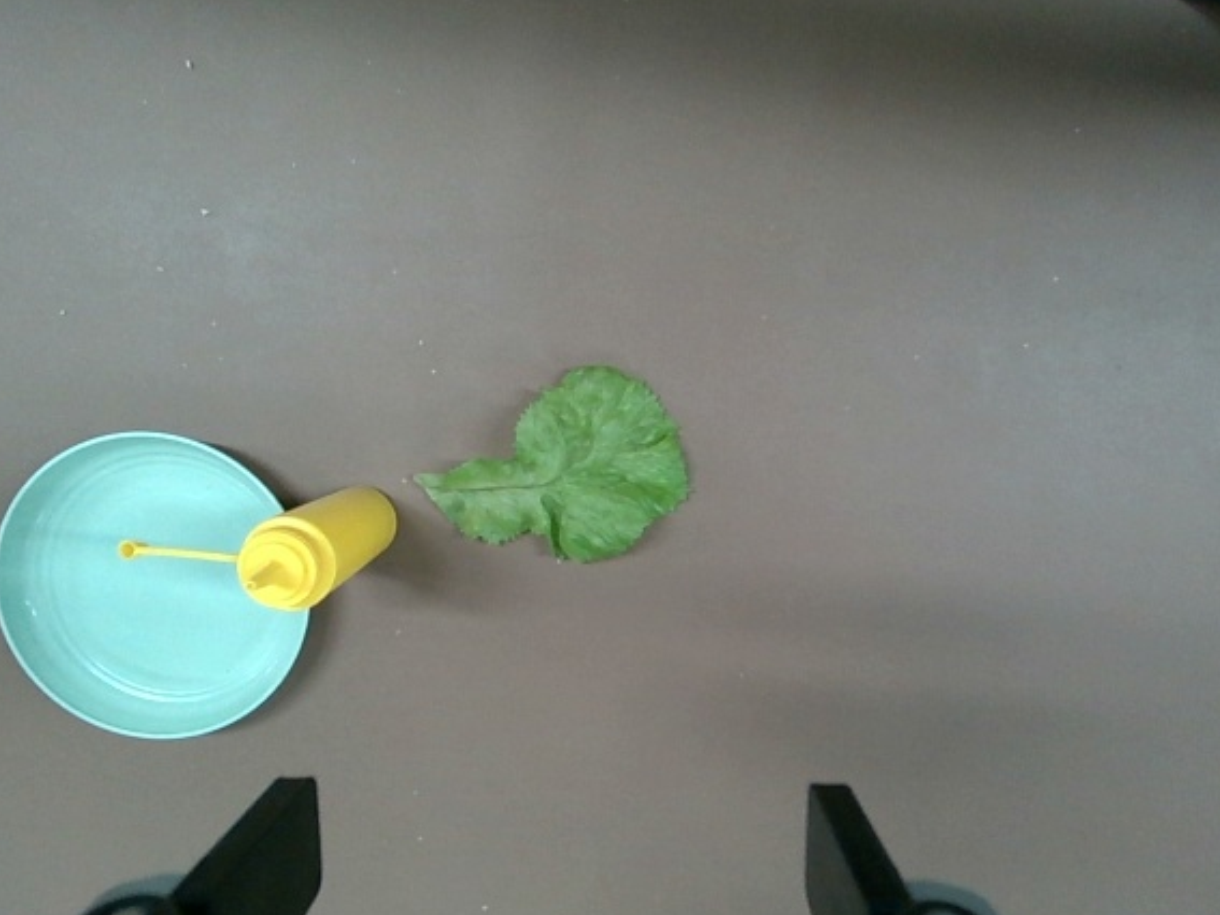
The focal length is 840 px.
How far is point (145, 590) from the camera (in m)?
0.545
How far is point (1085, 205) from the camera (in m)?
0.536
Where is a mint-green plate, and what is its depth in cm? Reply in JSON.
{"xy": [153, 646], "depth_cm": 54.9}
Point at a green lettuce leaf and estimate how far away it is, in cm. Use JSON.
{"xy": [599, 468], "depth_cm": 53.7}
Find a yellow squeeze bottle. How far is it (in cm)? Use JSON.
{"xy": [306, 550], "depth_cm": 41.2}
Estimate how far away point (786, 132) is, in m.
0.527
